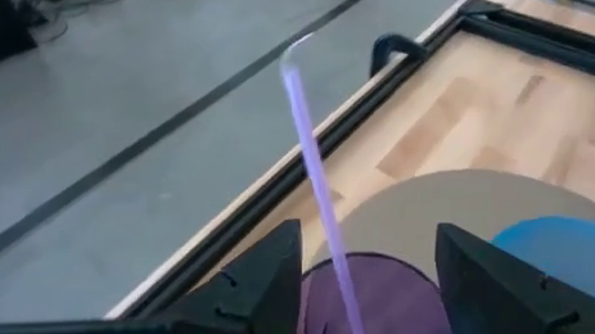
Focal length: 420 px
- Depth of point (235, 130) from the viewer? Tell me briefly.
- 1.63 meters, roughly.
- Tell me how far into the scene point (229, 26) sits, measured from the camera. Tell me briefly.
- 2.11 meters.
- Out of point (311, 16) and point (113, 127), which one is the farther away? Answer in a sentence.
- It's point (311, 16).
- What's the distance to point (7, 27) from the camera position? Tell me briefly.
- Somewhere near 2.03 meters.
